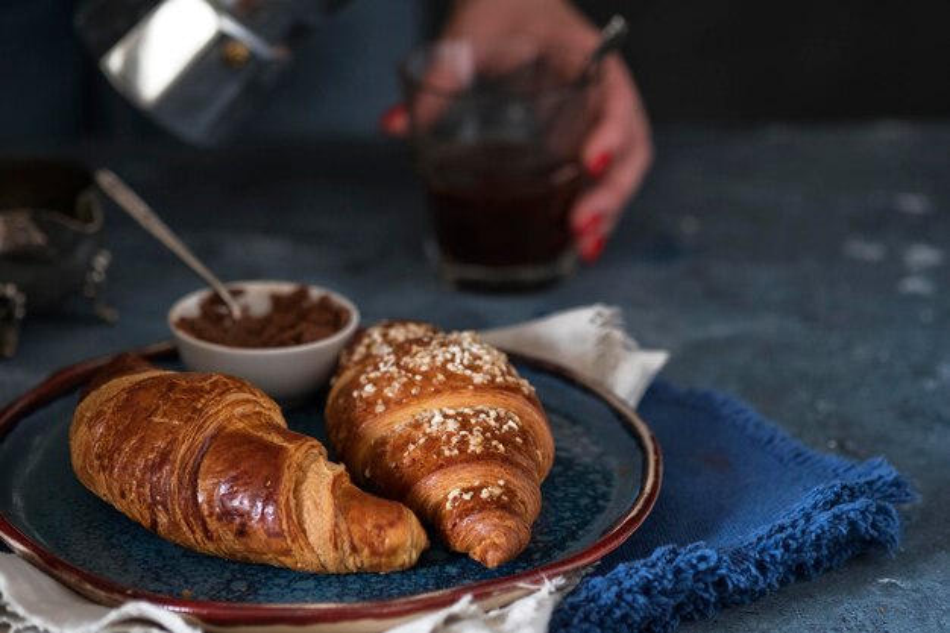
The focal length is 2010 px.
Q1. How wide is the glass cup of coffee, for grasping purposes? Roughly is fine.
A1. Approx. 8 centimeters

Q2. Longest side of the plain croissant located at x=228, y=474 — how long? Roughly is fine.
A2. Approx. 12 centimeters

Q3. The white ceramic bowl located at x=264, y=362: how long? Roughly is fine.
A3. Approx. 7 centimeters

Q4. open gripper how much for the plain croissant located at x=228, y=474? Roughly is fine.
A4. Approx. 6 centimeters

